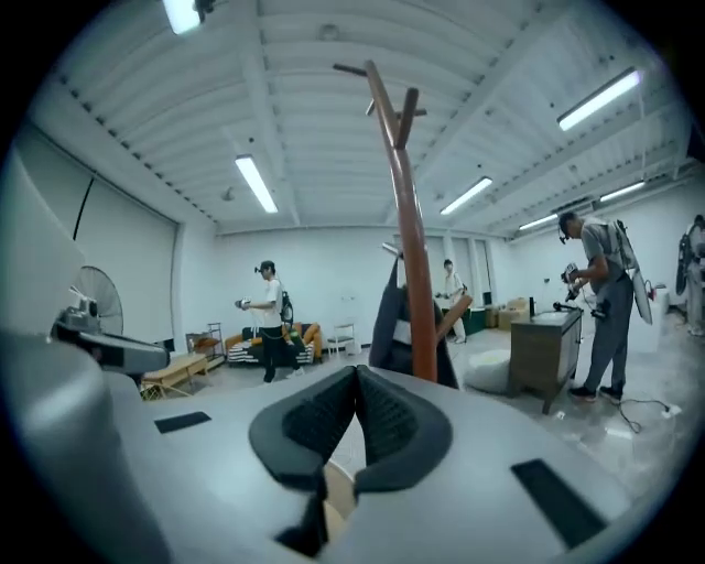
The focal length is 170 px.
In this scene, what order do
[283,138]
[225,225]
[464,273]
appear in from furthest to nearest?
[464,273] > [225,225] > [283,138]

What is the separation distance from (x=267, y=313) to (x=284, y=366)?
1485mm

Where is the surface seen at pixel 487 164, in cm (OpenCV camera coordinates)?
(244.7, -224.5, 223.2)

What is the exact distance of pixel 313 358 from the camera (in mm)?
3204

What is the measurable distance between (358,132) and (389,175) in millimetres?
1127

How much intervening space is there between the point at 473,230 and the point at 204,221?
7961 mm

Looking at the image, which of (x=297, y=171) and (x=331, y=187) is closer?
(x=297, y=171)

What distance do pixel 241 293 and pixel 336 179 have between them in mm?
3391

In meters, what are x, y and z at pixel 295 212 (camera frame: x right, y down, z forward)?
(-1.320, -1.611, 3.403)

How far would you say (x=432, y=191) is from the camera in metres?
3.224

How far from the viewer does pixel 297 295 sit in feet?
12.886

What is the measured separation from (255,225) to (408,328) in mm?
4770

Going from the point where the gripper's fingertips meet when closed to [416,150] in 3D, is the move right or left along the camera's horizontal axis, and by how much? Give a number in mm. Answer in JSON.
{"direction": "right", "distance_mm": 974}

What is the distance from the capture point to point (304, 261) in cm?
407.6

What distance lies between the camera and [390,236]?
4.572 meters

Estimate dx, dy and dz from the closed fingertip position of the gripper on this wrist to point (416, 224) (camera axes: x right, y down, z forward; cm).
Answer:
(9.3, -13.9, 11.4)

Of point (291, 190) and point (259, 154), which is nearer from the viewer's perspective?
point (259, 154)

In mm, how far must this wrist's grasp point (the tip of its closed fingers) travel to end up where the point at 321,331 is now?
4001

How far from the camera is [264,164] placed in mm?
2130

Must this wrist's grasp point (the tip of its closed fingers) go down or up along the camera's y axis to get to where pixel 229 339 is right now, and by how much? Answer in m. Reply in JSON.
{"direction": "down", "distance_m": 1.159}

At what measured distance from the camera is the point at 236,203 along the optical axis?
294.7cm

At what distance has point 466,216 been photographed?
13.391 ft

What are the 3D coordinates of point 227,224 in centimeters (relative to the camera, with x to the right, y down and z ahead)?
(-341.1, -162.5, 367.9)

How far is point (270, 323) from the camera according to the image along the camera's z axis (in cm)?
213.2

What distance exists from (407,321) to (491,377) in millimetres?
2099

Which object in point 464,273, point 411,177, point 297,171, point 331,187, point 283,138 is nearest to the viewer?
point 411,177
